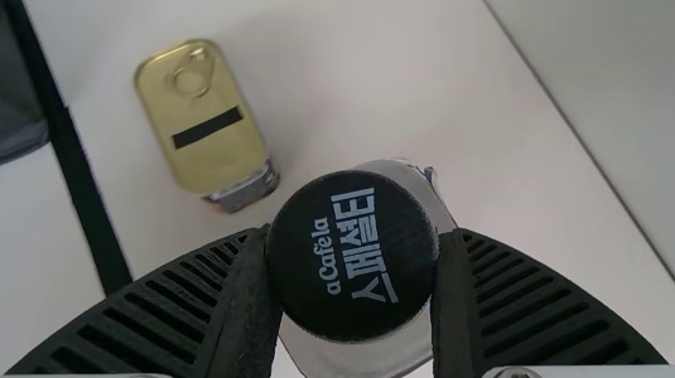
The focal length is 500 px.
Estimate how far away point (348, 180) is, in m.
0.109
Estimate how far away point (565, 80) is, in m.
0.328
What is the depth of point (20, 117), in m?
0.310
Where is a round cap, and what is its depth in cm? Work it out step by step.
Position in the image: (353, 247)
Opposite edges: (277, 294), (428, 218)
Span in the image = sqrt((428 - 277)^2 + (294 - 218)^2) = 169 px
Physical span ≈ 3.7 cm
Depth = focal length * physical span / span in the image = 500 * 3.7 / 169 = 10.9 cm
